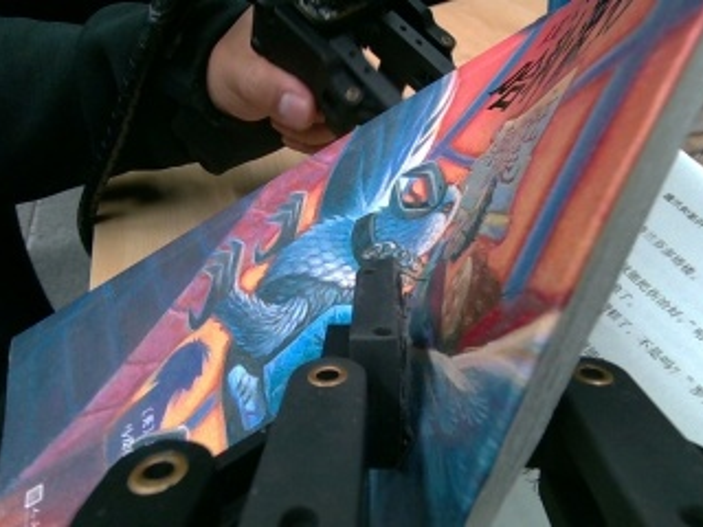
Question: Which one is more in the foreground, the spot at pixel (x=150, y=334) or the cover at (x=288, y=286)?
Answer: the cover at (x=288, y=286)

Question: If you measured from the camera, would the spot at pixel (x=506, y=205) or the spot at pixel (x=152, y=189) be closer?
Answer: the spot at pixel (x=506, y=205)

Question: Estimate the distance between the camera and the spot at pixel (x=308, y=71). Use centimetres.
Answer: 21.6 cm

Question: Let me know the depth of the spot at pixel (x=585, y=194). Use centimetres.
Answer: 6.2 cm

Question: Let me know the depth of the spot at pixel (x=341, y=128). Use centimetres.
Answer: 22.0 cm

